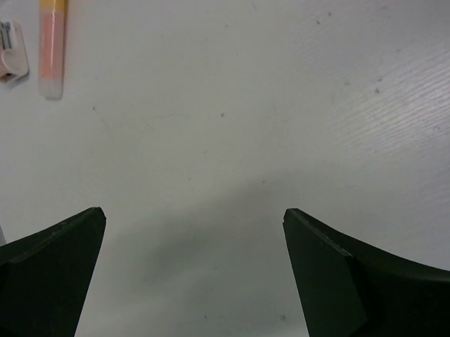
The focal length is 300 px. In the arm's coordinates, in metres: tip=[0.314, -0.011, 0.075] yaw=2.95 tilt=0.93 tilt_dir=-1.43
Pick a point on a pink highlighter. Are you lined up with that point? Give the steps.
Pink highlighter: pixel (51, 40)
Going straight down, the gripper lands at: (240, 201)
Offset right in the image ~ -0.171 m
Offset up in the image ~ 0.142 m
Image right, in the arm's axes = (cos(yaw), sin(yaw)) = (cos(2.95), sin(2.95)) = (-0.982, 0.190)
Image up, in the arm's axes = (-sin(yaw), cos(yaw)) = (-0.190, -0.982)
Move = offset right * image right + offset up * image up = -0.171 * (-0.982, 0.190) + 0.142 * (-0.190, -0.982) = (0.141, -0.172) m
Target = tip + move = (0.314, -0.011) + (0.141, -0.172) = (0.455, -0.183) m
Length of the move = sqrt(0.141**2 + (-0.172)**2) = 0.222 m
Lined up (within 0.02 m)? 0.222 >= 0.02, so no
